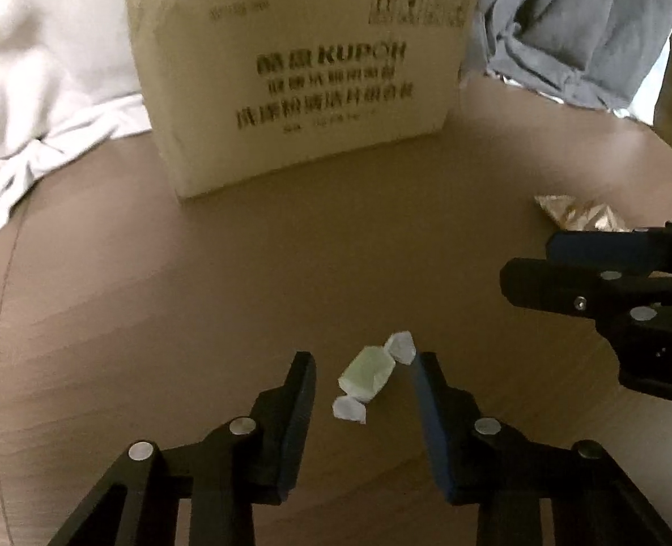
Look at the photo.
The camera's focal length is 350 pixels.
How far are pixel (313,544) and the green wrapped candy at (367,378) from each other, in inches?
About 3.1 inches
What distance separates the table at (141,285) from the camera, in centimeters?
About 18.6 centimeters
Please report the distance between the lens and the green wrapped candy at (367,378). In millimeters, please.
About 148 millimeters
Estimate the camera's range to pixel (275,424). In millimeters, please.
About 82 millimeters
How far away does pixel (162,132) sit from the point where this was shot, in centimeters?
About 17.6 centimeters
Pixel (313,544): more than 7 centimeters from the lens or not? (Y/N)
Y
